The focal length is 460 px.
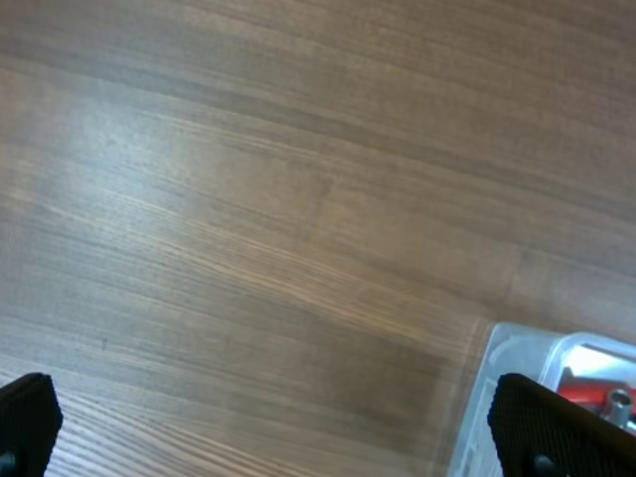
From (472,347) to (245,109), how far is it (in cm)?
25.7

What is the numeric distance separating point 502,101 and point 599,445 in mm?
351

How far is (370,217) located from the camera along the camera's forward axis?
14.30 inches

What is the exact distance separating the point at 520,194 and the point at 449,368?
0.149 m

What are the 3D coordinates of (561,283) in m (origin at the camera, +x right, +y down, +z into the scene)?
(0.193, 0.036, 0.382)

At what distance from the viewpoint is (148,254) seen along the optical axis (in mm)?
343

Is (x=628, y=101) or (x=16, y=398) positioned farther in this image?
(x=628, y=101)

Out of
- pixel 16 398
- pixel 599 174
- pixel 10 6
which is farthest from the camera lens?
pixel 599 174

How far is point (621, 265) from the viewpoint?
1.273 ft

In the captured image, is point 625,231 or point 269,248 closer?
point 269,248

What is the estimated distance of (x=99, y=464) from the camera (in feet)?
1.116

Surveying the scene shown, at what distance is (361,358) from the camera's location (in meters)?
0.364

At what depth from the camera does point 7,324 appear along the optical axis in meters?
0.331

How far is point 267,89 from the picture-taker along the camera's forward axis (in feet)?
1.157

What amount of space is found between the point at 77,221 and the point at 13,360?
11.7cm

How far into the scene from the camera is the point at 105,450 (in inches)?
13.40

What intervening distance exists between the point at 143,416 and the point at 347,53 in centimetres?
32.3

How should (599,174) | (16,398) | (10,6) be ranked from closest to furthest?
(16,398)
(10,6)
(599,174)

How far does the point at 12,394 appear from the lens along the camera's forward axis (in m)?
0.077

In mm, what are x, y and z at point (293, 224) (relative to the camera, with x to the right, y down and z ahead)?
(-19, -11, 356)

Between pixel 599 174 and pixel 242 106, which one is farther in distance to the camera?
pixel 599 174

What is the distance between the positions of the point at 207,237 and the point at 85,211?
0.095 metres

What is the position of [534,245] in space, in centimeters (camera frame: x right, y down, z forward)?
(17.1, 0.6, 37.9)
